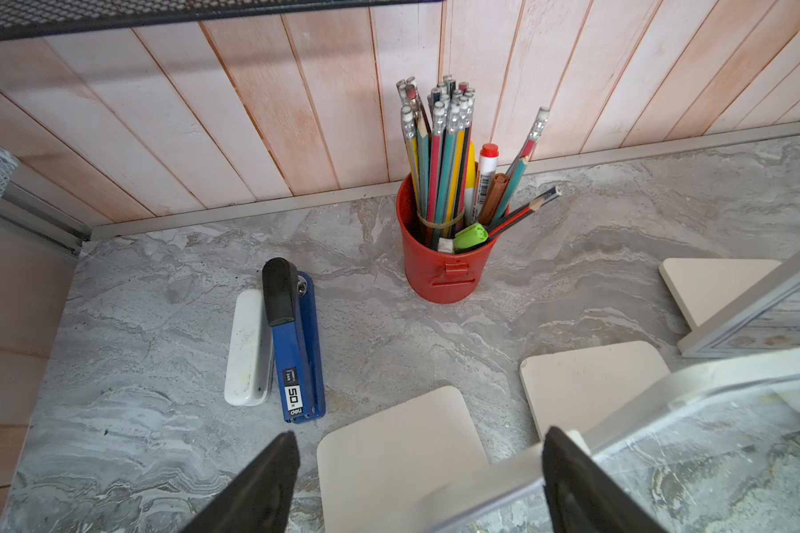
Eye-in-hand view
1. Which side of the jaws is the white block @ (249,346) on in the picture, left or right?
left
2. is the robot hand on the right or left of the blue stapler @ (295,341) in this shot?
right
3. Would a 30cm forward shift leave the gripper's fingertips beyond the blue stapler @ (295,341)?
yes
